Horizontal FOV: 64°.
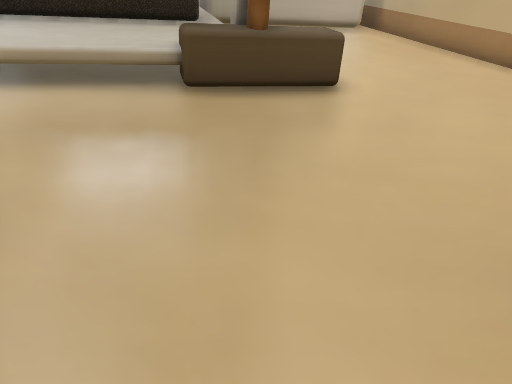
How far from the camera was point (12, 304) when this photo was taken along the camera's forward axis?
15.2 cm

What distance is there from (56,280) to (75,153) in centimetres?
13.0

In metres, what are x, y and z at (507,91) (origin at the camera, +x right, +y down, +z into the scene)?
(0.315, -0.126, 0.509)

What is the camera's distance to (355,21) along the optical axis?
38.83 inches

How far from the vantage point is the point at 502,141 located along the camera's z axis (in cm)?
34.4

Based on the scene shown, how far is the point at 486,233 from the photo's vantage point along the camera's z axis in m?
0.216

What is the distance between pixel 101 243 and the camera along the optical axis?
188 mm

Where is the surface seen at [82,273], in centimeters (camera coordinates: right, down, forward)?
(-7.2, 3.4, 16.9)

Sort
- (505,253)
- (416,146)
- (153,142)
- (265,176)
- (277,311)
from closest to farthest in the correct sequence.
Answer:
(277,311), (505,253), (265,176), (153,142), (416,146)

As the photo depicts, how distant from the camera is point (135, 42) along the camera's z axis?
0.438 metres

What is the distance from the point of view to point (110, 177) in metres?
0.245

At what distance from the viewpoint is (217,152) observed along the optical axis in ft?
0.943

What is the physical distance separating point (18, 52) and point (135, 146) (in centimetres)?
20.0

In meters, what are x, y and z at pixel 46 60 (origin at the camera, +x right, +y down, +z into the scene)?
(-0.205, -0.129, 0.397)

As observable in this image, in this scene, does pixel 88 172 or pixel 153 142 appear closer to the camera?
pixel 88 172

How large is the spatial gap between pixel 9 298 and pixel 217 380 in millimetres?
88

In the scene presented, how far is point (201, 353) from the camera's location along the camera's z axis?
138 millimetres

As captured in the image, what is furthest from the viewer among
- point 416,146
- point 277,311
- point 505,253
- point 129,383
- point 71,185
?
point 416,146

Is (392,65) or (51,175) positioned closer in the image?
(51,175)

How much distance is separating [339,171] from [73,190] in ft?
0.542

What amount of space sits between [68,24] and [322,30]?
325 millimetres

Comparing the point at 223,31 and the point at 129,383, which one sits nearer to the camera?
the point at 129,383

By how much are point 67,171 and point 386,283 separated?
0.194 metres
